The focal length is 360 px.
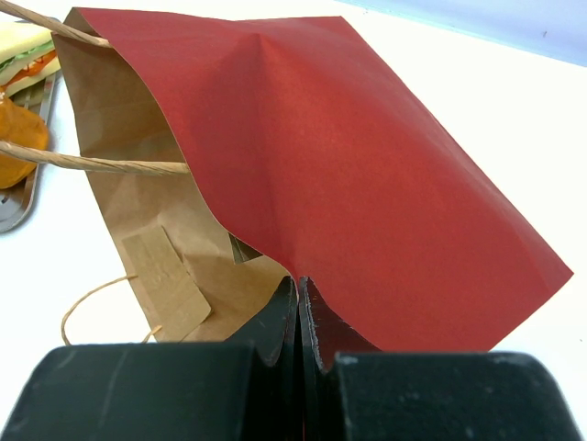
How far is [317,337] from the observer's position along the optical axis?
3.34 inches

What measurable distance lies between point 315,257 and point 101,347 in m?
0.126

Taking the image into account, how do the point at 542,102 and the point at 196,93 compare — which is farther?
the point at 542,102

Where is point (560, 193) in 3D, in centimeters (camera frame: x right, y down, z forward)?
(27.2, -3.4, 37.3)

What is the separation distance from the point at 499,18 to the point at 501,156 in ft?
0.621

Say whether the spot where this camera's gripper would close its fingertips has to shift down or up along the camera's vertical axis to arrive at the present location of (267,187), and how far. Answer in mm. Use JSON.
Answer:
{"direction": "up", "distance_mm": 35}

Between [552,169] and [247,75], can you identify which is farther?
[552,169]

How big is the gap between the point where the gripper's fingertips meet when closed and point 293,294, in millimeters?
30

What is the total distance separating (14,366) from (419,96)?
0.533m

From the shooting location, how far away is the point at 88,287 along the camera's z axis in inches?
15.31

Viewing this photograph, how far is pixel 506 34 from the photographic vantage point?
1.480 ft

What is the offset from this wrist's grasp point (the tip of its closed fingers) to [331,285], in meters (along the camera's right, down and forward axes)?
(0.015, 0.008, 0.007)

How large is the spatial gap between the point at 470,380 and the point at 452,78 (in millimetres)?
478

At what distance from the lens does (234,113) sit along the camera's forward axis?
0.161 meters

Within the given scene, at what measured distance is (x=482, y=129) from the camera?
0.409 m

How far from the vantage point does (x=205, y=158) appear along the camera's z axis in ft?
0.478

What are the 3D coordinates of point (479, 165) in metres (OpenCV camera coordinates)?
(0.195, -0.066, 0.393)

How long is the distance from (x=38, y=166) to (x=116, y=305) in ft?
0.719

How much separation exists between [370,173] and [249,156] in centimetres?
6.6

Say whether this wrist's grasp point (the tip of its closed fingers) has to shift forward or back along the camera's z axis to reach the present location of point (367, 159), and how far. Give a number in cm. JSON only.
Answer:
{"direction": "forward", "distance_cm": 4.3}

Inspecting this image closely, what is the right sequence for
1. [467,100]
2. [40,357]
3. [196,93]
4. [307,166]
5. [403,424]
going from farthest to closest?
[467,100] → [40,357] → [307,166] → [196,93] → [403,424]

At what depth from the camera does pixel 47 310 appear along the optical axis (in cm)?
38.4

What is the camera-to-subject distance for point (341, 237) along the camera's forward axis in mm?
169

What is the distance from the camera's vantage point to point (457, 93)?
1.405 feet

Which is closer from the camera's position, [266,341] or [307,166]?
[266,341]

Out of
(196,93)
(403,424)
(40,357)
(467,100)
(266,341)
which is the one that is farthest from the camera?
(467,100)

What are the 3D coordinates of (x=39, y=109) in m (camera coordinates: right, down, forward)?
(-0.351, -0.156, 0.479)
